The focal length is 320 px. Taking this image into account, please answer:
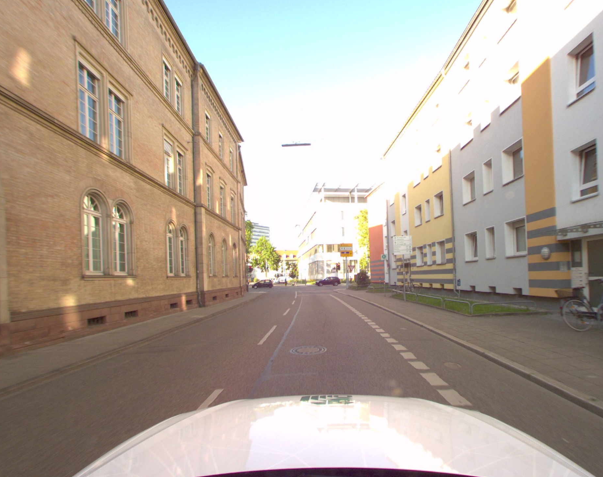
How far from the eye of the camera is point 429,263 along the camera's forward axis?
65.4 ft

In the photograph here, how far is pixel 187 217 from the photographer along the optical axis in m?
18.2

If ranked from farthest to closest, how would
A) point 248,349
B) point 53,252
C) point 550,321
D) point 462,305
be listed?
1. point 462,305
2. point 53,252
3. point 550,321
4. point 248,349

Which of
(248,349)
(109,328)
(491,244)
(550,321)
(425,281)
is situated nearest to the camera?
(248,349)

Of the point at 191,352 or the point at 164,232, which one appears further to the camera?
the point at 164,232

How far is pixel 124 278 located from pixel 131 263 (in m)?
0.89

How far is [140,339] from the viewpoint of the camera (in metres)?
9.06

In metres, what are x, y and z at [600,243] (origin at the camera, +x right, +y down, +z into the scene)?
(8.25, 0.13, 8.23)

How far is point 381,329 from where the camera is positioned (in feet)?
27.9

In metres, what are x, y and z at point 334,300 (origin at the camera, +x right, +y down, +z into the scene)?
(2.24, 4.04, 20.45)

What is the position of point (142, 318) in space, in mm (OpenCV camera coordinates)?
(-6175, 3135, 12586)

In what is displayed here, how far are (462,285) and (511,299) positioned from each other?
12.8 feet

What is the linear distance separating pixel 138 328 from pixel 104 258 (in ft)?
8.52

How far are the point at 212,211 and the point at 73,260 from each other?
11837mm

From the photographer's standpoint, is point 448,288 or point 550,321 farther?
point 448,288

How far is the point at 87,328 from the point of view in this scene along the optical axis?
9.72 metres

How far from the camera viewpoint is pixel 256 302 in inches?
935

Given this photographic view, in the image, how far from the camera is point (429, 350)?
5997 millimetres

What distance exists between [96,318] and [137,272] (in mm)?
2640

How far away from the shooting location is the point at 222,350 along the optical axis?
692cm

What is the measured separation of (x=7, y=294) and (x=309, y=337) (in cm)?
685

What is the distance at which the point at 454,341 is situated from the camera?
6.80 metres

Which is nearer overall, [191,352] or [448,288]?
[191,352]
